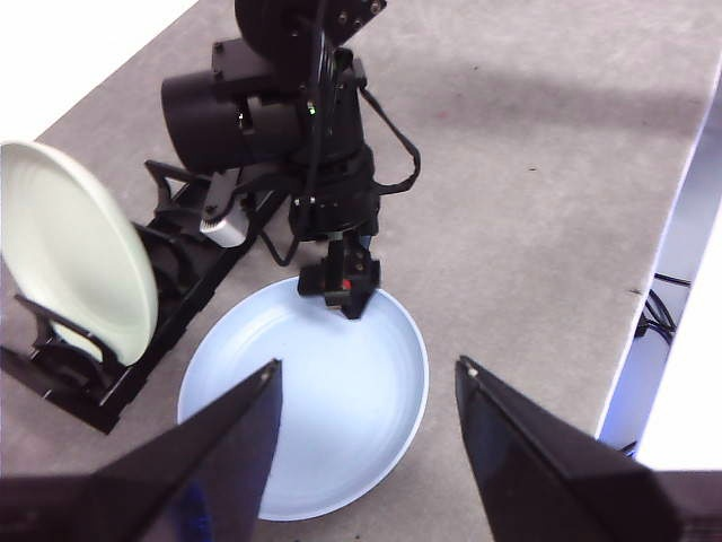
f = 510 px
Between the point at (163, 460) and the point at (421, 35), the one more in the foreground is the point at (163, 460).
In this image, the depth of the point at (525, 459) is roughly 8.9 cm.
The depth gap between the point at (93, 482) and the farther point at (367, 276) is 35.3 cm.
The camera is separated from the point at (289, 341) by 45.1 cm.
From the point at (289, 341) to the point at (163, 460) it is 37.1 cm.
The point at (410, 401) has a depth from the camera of 38.8 cm.
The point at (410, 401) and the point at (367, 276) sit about 10.2 cm from each other.
